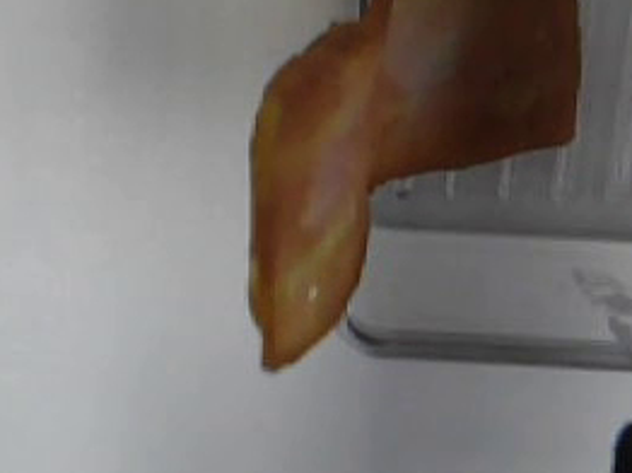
- What depth would a depth sensor at the camera report for the point at <22, 80>? Answer in a sentence.
- Looking through the camera, the point at <22, 80> is about 24.1 centimeters away.
- Q: distance between the point at <597, 416> and the point at <447, 141>? Answer in a sentence.
- Measured in 3D, the distance from the point at <597, 416> to the point at <447, 141> is 7.3 centimeters.
- How far does the camera sit from the point at <324, 271>? Answer in a sentence.
- Looking through the camera, the point at <324, 271> is about 17.2 centimeters away.
- How far back from the lens is the point at <196, 257>? Answer in a sentence.
- In this image, the depth of the point at <196, 257> is roughly 25.3 centimeters.
- Guess how far the point at <440, 104> is from the lens. Answer in a sentence.
- The range from the camera to the point at <440, 104> is 23.9 centimeters.
- please estimate depth for the point at <597, 416>
Answer in a sentence.
- The camera sees the point at <597, 416> at a depth of 26.8 centimeters.
